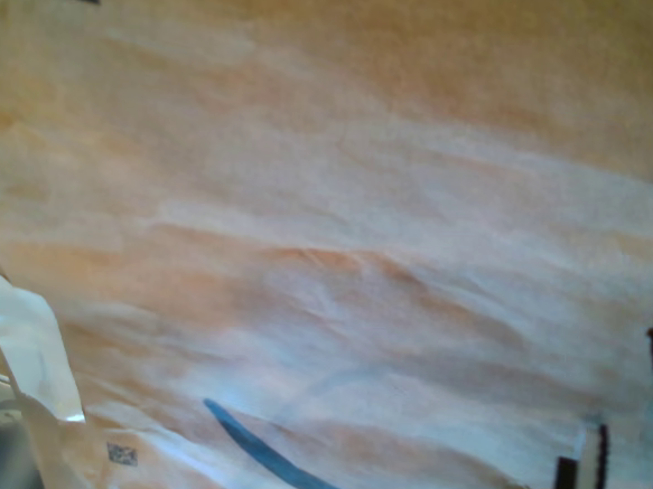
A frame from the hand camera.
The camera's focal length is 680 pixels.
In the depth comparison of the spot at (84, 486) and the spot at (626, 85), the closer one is the spot at (626, 85).
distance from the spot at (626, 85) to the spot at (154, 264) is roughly 18.6 cm
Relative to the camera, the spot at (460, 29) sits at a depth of 15.2 cm.
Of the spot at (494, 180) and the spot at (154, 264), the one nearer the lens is the spot at (494, 180).
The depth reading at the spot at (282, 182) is 21.0 cm.
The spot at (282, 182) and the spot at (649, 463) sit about 16.7 cm from each other.
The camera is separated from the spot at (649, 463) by 24.8 cm.
